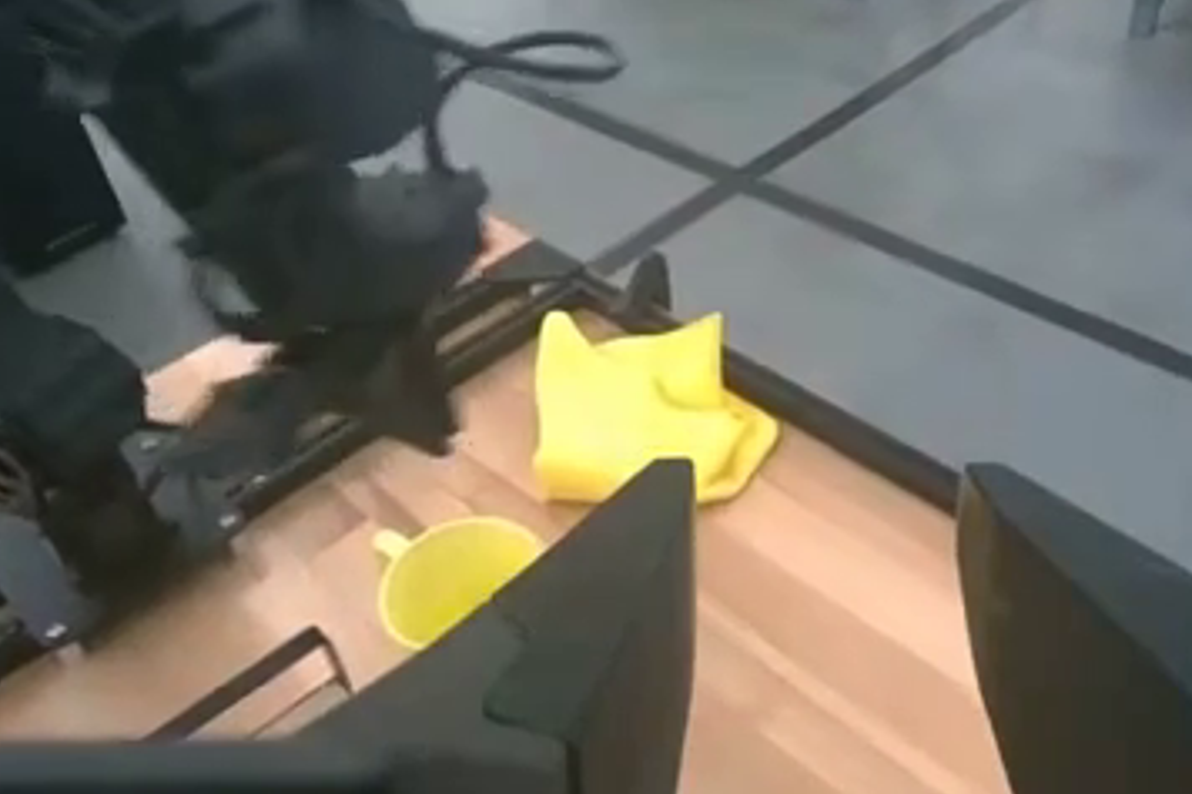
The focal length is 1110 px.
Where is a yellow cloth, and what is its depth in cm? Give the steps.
Position in the image: (634, 403)
Endpoints: (541, 406), (762, 411)
Apparent span = sqrt((762 - 541)^2 + (411 - 406)^2) = 221 px
Actual span: about 15.0 cm
Depth = focal length * actual span / apparent span = 1110 * 15.0 / 221 = 75.3 cm
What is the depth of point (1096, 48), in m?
3.117
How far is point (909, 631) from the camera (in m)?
0.637
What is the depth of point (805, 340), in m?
2.176
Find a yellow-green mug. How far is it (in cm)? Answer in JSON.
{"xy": [450, 564], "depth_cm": 59.0}
